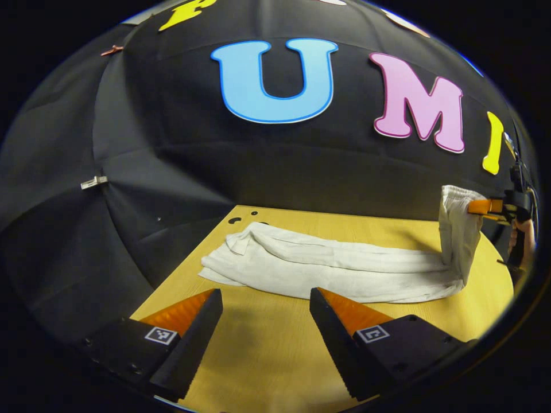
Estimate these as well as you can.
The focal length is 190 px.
Which of these two is further from the camera: the spot at pixel (162, 94), the spot at pixel (137, 172)? -> The spot at pixel (137, 172)
Okay, the spot at pixel (150, 240) versus the spot at pixel (229, 77): which one's closer to the camera? -> The spot at pixel (229, 77)
Depth of the spot at pixel (148, 94) from the viewer (centimetres)? -> 39 cm
What's the 3D distance the spot at pixel (137, 172) to the spot at pixel (150, 240) (centimetres)? -> 31 cm
Depth of the spot at pixel (248, 138) from the viewer (centimetres)? -> 48 cm
